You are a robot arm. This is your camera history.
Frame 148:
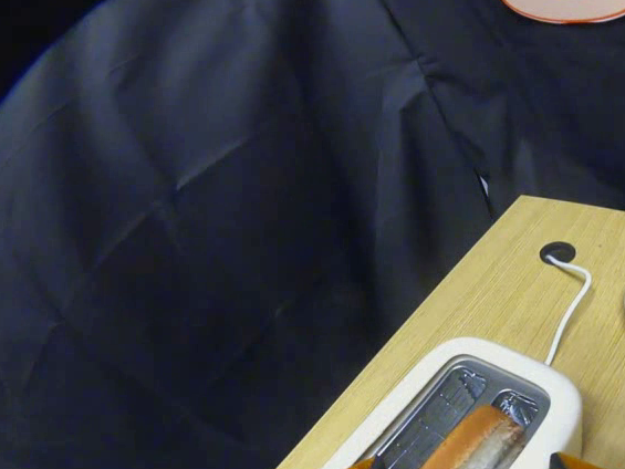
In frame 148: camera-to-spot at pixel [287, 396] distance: 82.7 cm
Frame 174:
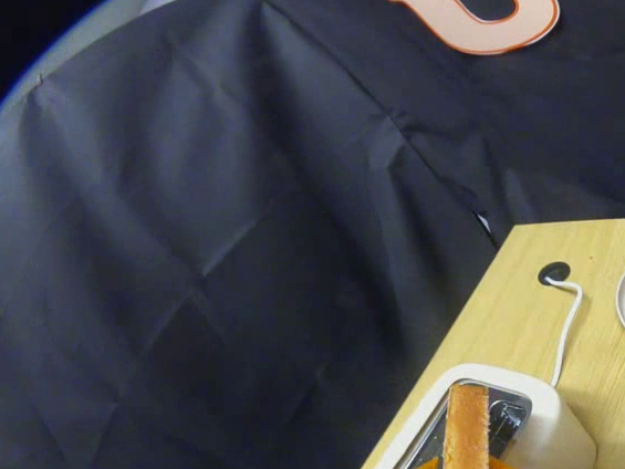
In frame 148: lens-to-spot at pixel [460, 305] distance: 46.2 cm
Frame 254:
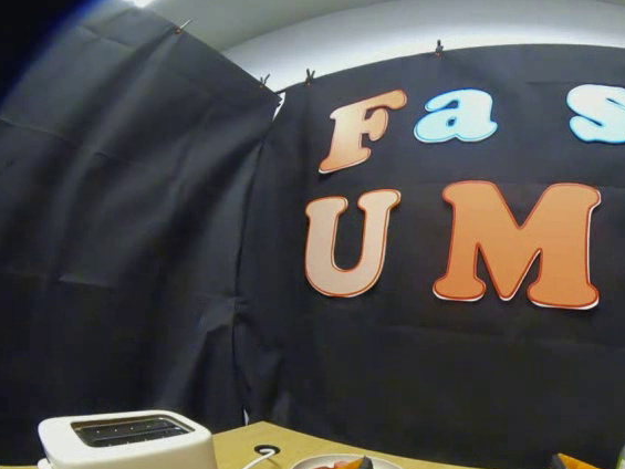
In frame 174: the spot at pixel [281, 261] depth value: 82.9 cm
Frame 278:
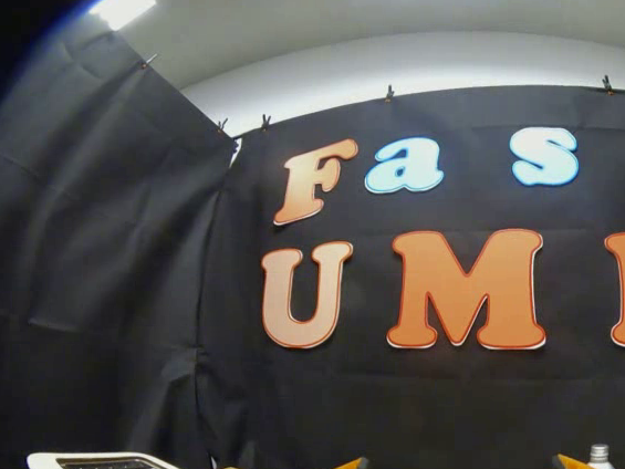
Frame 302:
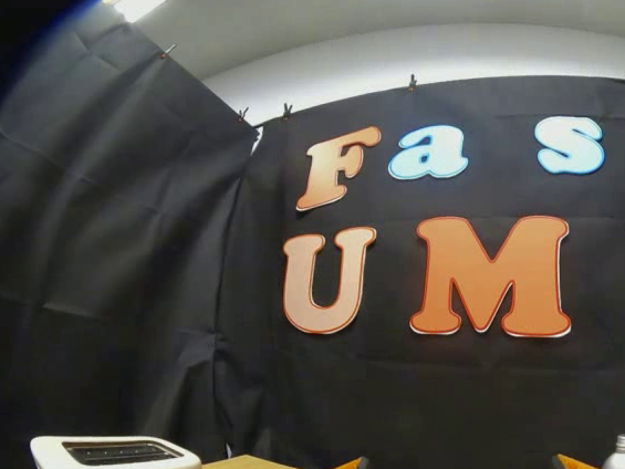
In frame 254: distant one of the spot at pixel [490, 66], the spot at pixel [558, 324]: the spot at pixel [490, 66]
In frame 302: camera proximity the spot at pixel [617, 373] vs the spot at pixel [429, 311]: the spot at pixel [617, 373]
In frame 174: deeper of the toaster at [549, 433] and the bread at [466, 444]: the toaster
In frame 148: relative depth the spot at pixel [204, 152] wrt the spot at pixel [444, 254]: -21.2 cm
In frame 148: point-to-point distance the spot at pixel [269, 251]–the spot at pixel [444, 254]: 45.6 cm
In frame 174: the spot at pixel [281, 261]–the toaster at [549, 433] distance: 71.0 cm
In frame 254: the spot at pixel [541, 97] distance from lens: 80.9 cm
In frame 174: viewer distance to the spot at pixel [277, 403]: 77.2 cm
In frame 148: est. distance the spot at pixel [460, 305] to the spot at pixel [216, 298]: 50.3 cm
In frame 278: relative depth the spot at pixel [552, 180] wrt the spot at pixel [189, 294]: -41.2 cm
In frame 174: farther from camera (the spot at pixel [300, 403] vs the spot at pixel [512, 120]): the spot at pixel [300, 403]
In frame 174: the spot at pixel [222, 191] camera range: 81.1 cm
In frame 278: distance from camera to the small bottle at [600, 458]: 26.0 cm
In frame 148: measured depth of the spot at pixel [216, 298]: 74.7 cm
